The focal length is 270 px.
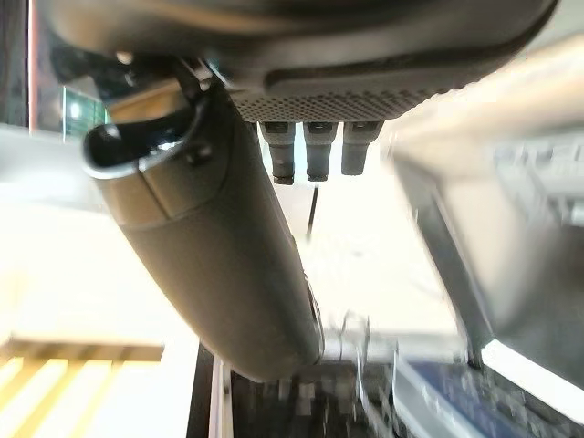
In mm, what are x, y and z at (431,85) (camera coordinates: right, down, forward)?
(31, -32, 62)

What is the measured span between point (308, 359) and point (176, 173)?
7.7 centimetres

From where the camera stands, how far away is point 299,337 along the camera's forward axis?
0.088 m

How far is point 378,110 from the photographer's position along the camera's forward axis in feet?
0.251

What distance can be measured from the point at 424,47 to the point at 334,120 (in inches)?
1.54

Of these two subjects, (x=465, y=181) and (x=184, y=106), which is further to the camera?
(x=465, y=181)

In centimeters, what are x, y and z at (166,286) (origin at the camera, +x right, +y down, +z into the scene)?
(-3.3, 1.5, 7.2)

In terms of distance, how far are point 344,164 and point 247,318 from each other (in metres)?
0.107

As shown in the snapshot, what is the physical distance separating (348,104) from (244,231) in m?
0.043

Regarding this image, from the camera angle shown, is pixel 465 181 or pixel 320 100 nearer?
pixel 320 100

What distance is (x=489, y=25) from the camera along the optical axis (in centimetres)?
4.7

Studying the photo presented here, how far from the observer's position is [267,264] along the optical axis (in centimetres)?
7.3

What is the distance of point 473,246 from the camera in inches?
14.54

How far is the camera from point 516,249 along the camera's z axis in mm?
316

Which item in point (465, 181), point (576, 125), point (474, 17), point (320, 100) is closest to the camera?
point (474, 17)

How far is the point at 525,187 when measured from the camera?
29.1 centimetres

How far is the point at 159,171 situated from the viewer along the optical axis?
2.11 inches

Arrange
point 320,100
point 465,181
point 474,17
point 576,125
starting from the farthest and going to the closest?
point 465,181, point 576,125, point 320,100, point 474,17

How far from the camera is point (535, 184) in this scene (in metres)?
0.281

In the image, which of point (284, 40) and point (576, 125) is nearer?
point (284, 40)

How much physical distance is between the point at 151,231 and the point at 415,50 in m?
0.065

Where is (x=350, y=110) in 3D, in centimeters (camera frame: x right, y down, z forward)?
(1.7, -3.3, 7.7)

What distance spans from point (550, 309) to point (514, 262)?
5.8cm
